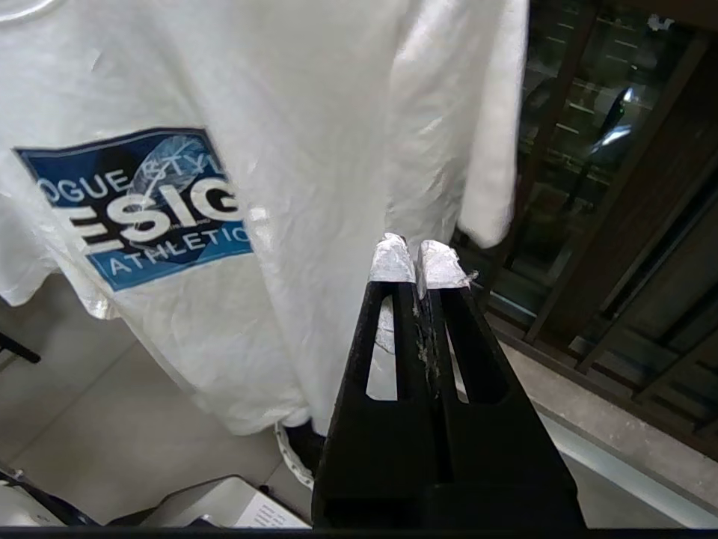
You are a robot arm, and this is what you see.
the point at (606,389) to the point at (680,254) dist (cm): 38.9
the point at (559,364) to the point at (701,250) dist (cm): 41.1
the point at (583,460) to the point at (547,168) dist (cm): 74.4
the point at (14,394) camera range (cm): 126.8
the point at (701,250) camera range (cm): 71.2
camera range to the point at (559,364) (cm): 103.9
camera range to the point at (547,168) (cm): 80.0
